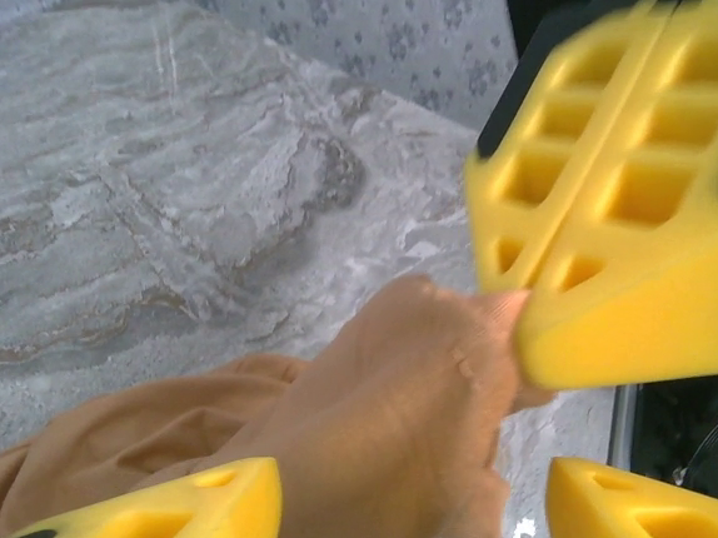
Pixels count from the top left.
As shown by the wrist cam, the gripper reaches the cloth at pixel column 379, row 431 in aim by moving up.
The cloth sits 0.08 meters from the camera.
